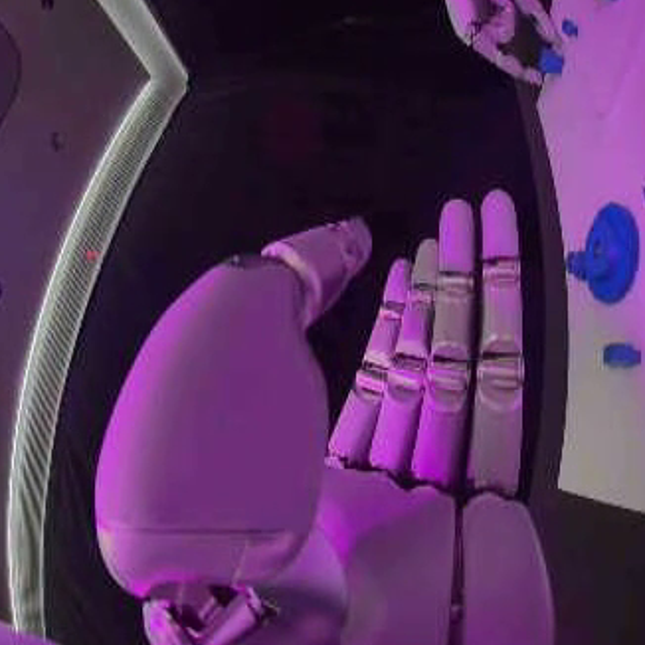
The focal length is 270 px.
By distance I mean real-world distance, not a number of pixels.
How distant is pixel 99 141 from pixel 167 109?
0.404 m

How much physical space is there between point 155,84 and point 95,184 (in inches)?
22.80

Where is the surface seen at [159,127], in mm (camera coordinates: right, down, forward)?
(-880, -845, 1158)

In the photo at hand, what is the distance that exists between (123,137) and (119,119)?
0.356ft

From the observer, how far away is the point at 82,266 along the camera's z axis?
929 mm

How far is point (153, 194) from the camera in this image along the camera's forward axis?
973 millimetres

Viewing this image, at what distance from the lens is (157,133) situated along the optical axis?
1.160 meters

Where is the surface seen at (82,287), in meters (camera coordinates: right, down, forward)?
(-1.094, -0.120, 0.937)

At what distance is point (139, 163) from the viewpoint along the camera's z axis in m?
1.104

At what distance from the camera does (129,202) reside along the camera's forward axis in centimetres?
104.1

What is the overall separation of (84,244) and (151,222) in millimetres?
407

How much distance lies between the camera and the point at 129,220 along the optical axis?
0.995m

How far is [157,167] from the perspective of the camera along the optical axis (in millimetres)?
1029

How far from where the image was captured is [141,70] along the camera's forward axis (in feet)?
3.385

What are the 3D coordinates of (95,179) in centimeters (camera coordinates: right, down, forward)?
(-105.9, -53.6, 92.9)

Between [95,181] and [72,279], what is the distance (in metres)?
0.389

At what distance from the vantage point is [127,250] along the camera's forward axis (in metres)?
0.942
